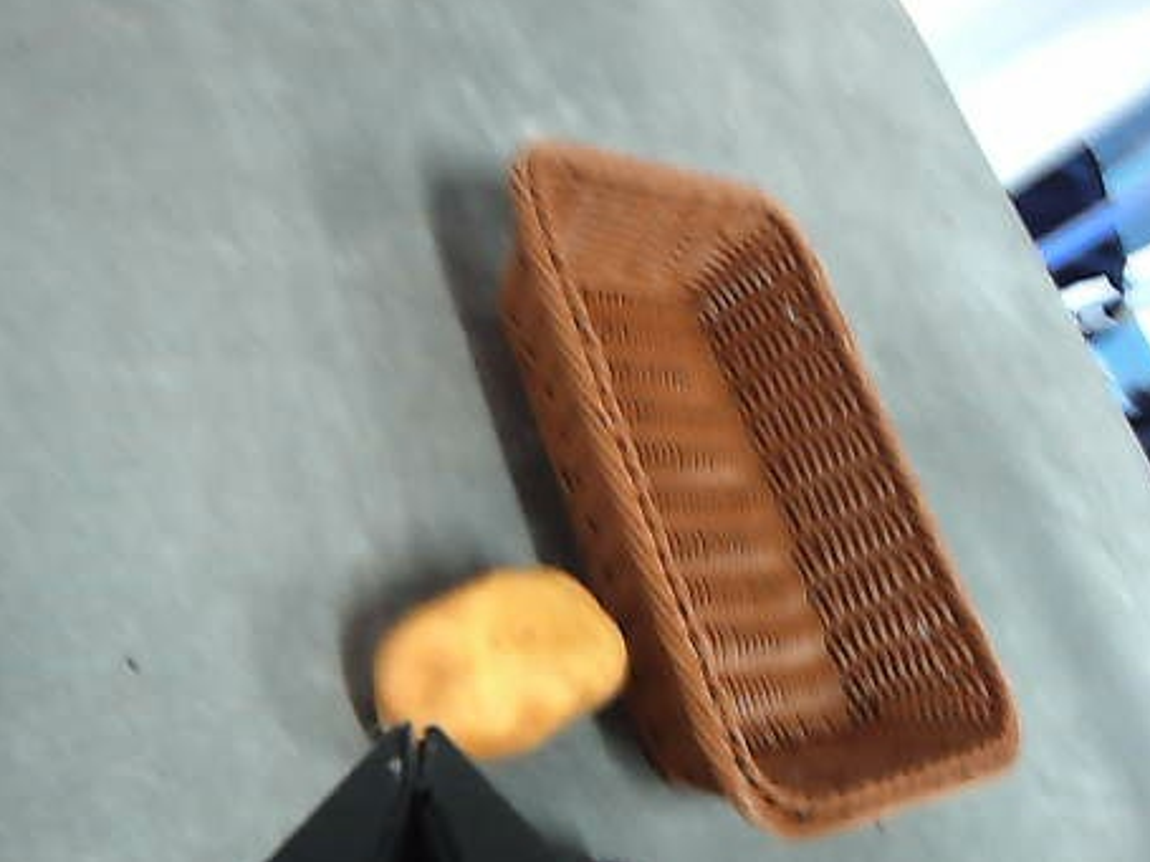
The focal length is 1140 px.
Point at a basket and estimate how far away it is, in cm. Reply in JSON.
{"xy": [749, 486], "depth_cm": 54.1}
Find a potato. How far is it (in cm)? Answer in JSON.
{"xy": [501, 661], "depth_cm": 34.9}
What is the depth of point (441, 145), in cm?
53.4
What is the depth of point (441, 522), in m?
0.433
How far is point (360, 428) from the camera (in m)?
0.430
